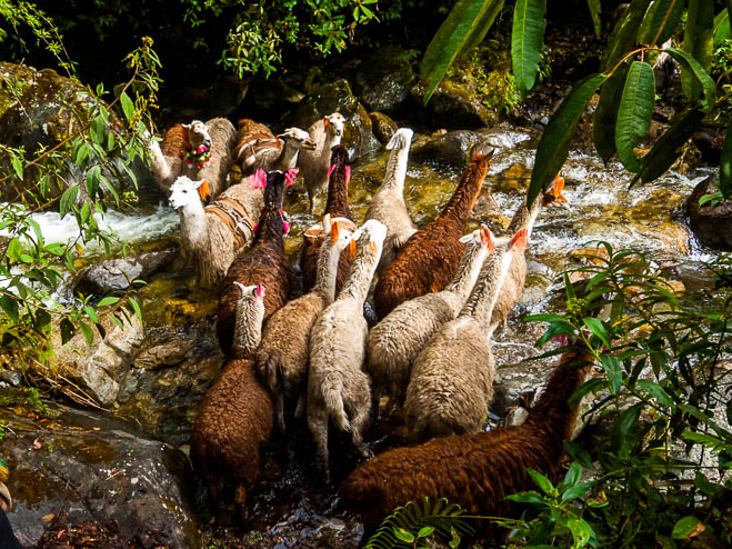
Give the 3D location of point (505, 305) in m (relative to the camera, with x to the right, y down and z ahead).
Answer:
(1.36, 0.33, 5.97)

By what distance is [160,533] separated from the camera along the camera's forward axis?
340cm

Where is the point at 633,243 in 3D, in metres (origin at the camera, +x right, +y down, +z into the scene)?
(3.22, -0.35, 7.61)

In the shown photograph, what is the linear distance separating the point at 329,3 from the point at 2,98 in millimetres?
6159

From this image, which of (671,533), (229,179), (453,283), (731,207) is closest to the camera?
(671,533)

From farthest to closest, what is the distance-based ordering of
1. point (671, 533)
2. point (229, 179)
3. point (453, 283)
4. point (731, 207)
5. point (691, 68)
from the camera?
point (229, 179) → point (731, 207) → point (453, 283) → point (671, 533) → point (691, 68)

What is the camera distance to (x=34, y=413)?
409cm

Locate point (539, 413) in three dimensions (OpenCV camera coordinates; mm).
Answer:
(1087, 924, 3809)

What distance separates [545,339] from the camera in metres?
1.95

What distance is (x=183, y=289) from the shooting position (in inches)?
278

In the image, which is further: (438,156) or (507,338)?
(438,156)

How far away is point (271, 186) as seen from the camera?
7063 millimetres

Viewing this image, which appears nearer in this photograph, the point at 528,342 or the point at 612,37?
the point at 612,37

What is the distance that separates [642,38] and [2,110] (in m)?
10.7

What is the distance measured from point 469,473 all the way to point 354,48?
36.4ft

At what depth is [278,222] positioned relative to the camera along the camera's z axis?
21.6ft

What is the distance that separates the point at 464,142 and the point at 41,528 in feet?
30.1

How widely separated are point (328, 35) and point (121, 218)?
16.9 ft

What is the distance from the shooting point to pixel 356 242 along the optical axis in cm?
592

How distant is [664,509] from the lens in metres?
1.99

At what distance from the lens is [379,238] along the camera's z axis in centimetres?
577

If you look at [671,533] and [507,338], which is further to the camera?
[507,338]

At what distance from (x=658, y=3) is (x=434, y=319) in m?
4.07
